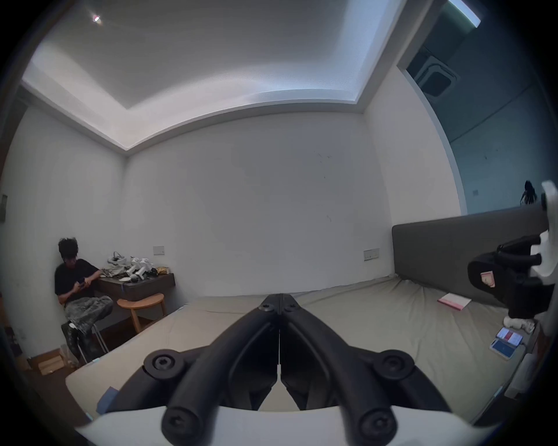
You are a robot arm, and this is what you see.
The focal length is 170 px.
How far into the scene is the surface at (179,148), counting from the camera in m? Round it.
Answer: Approx. 1.6 m
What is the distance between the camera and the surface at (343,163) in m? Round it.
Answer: Approx. 1.5 m
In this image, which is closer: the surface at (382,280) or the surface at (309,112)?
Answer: The surface at (382,280)
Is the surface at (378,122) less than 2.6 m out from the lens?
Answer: Yep
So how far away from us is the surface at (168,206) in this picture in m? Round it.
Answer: Approx. 1.5 m
